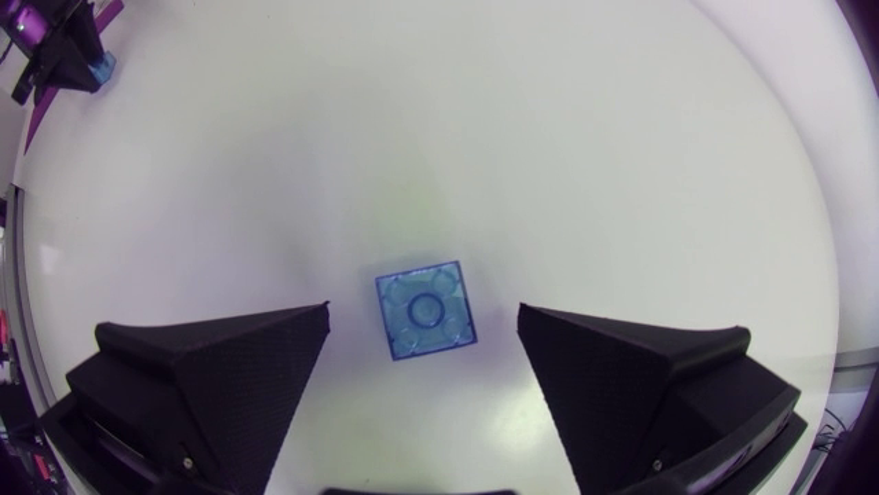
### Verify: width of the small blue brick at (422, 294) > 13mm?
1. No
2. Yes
2.

